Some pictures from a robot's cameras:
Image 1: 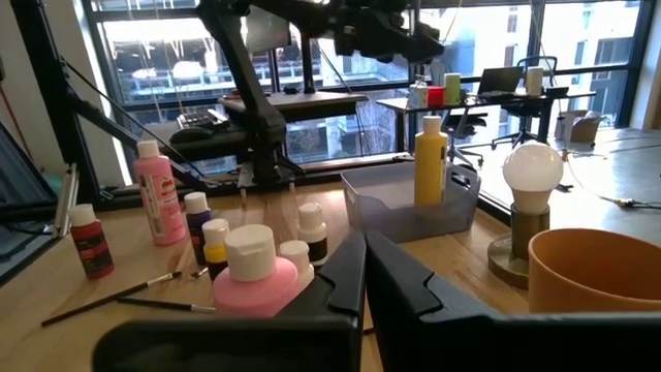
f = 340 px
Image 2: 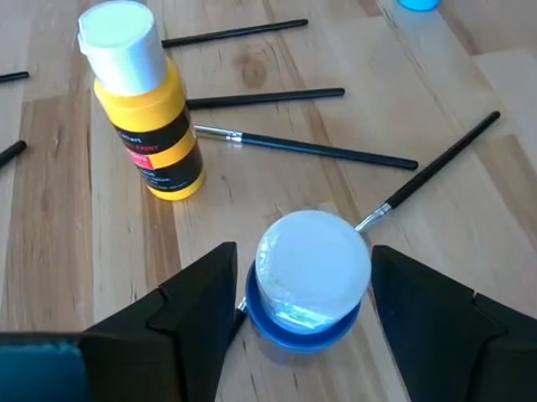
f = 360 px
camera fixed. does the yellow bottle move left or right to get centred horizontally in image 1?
left
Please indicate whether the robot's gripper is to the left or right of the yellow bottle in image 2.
right
